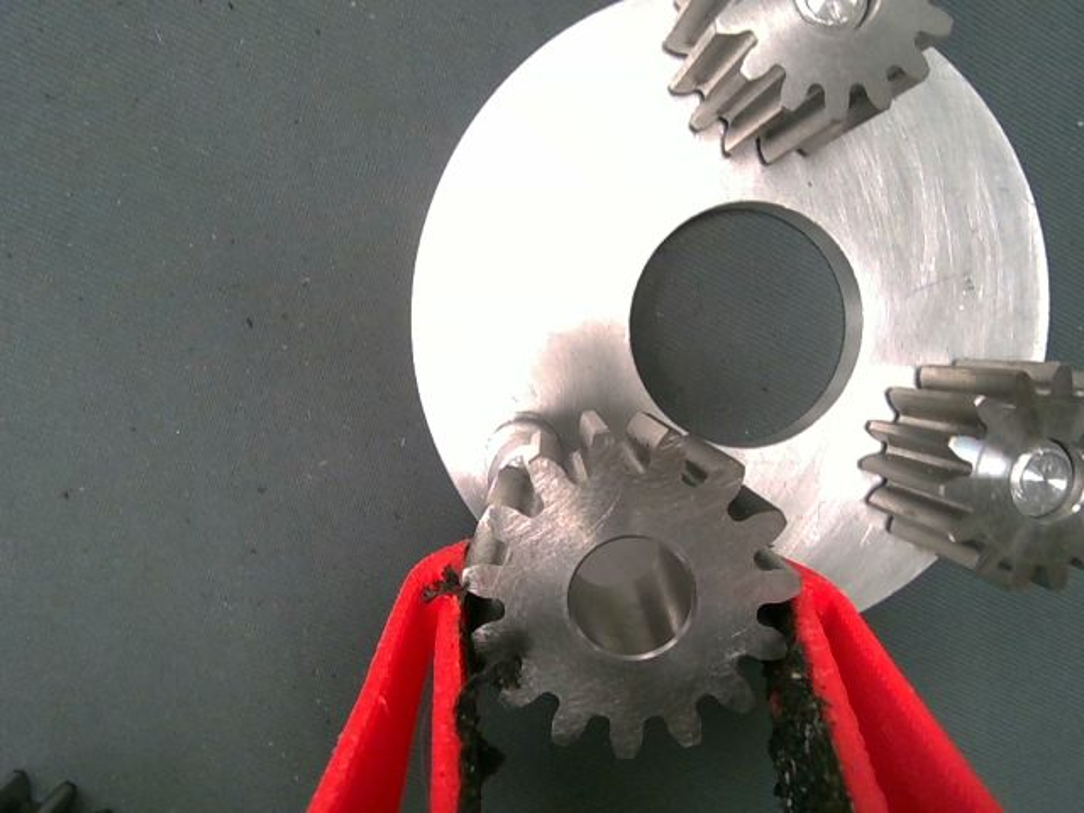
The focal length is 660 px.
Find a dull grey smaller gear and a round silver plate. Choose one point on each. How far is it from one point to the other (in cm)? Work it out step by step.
Dull grey smaller gear: at (979, 464), depth ≈ 11.6 cm
Round silver plate: at (578, 168), depth ≈ 13.2 cm
Gap in the image plane ≈ 9.1 cm
Depth gap = 13.2 - 11.6 = 1.6 cm
Straight-line distance = sqrt(gap in the image plane^2 + depth gap^2) = sqrt(9.1^2 + 1.6^2) = 9.2 cm
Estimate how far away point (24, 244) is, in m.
0.129
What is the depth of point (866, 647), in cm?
7.6
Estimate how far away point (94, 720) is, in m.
0.140
